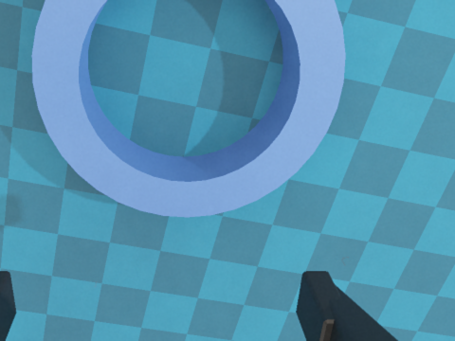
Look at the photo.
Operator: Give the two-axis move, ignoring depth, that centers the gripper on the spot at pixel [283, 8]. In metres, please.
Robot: right: 0.041, up: 0.054
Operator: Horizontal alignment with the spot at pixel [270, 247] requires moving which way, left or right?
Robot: right
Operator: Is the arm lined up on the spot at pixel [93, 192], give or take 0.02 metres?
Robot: Nope
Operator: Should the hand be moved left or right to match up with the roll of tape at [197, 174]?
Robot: right
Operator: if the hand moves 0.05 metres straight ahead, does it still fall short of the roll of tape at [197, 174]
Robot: Yep
